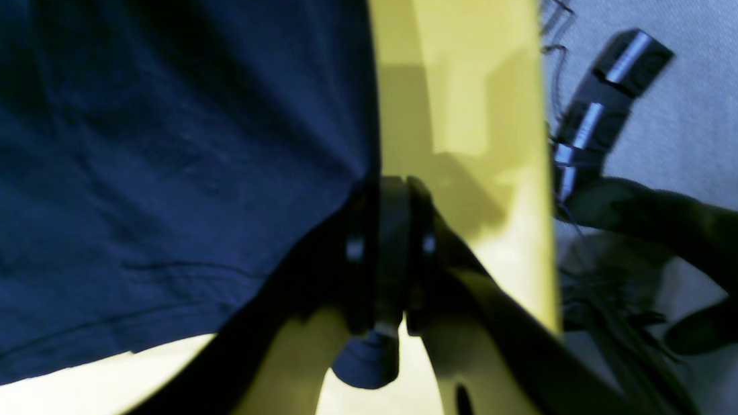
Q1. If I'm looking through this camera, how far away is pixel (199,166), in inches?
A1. 6.4 inches

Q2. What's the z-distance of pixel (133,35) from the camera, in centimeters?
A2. 15.2 centimeters

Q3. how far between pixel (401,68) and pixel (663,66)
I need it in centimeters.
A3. 80.8 centimeters

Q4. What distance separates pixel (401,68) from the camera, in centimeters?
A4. 15.2 centimeters

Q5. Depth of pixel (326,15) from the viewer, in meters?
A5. 0.137 meters

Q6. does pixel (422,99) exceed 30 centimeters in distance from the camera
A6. no

